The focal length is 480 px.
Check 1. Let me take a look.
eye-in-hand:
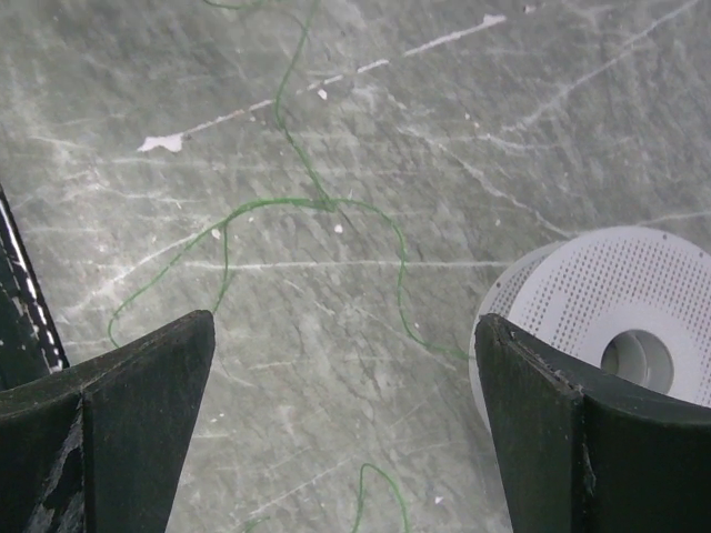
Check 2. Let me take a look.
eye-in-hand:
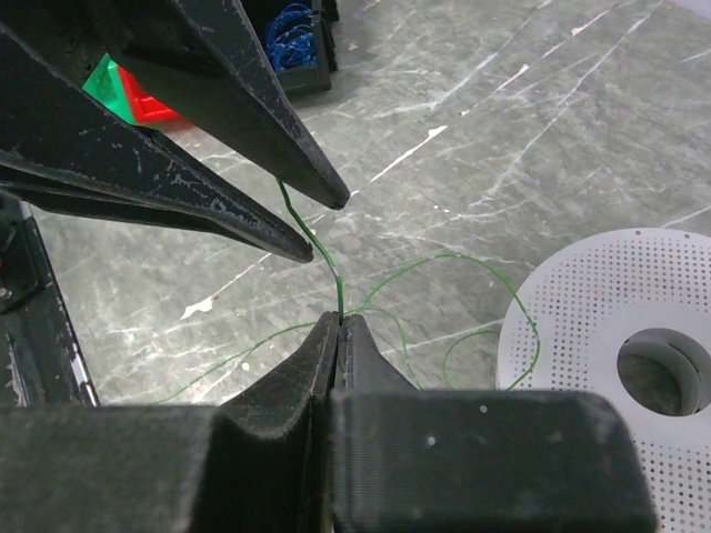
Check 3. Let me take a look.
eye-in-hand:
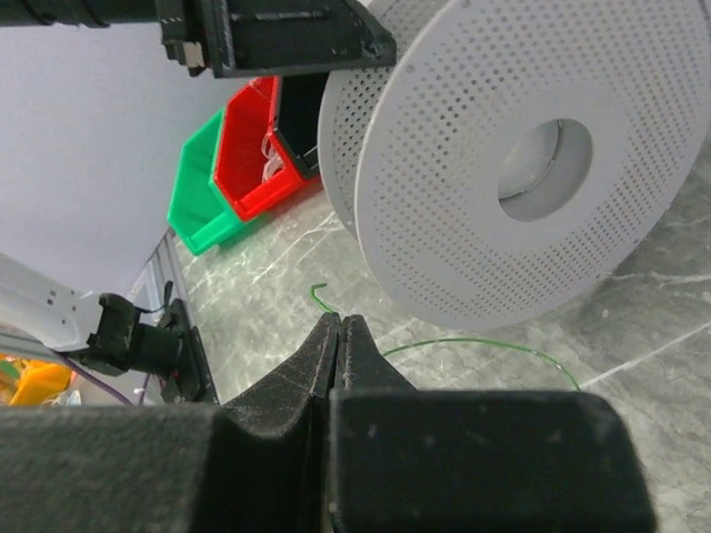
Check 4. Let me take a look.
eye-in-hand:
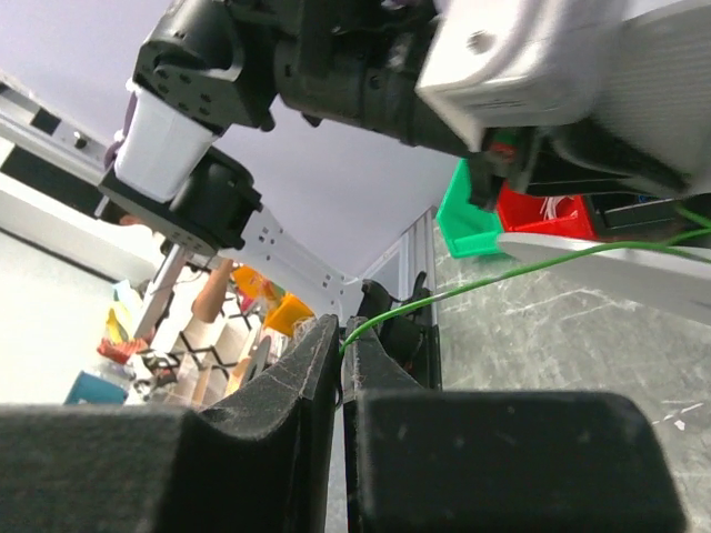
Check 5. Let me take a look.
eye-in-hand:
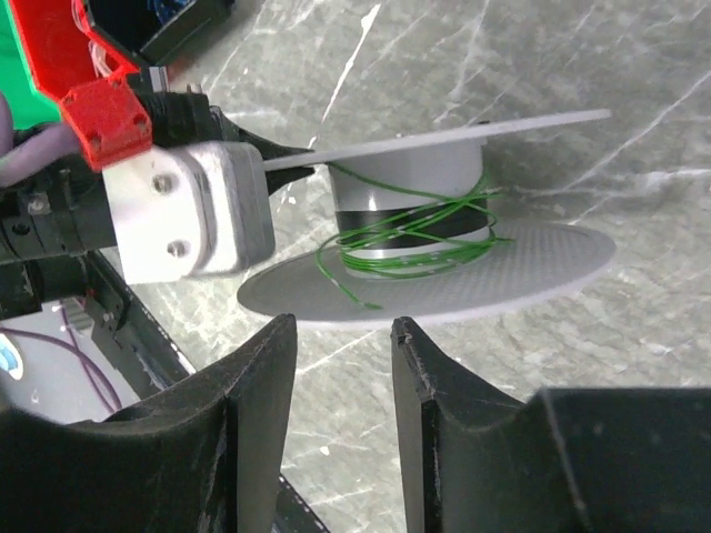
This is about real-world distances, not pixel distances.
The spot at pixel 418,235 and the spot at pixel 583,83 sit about 16.1 centimetres from each other.
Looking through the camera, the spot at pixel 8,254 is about 20.5 centimetres away.
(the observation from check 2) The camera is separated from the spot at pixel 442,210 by 45.3 centimetres.
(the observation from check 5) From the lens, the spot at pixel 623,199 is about 29.5 centimetres away.
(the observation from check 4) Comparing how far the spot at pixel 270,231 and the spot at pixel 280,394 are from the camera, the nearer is the spot at pixel 280,394.
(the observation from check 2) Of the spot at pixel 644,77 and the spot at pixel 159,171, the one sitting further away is the spot at pixel 644,77.
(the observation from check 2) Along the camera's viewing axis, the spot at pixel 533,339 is 31.6 centimetres out.
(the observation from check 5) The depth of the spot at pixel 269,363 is 10.7 centimetres.
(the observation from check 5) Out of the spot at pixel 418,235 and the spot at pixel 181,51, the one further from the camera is the spot at pixel 181,51.
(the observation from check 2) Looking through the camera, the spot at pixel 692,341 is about 29.7 centimetres away.
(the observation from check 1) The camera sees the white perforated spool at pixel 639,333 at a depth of 34.2 centimetres.
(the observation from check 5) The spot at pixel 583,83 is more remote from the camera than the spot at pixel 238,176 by 14.9 centimetres.
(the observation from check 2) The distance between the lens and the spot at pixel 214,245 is 49.9 centimetres.
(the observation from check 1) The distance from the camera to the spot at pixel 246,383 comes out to 36.6 centimetres.
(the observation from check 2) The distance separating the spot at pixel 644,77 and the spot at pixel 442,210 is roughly 24.3 centimetres.
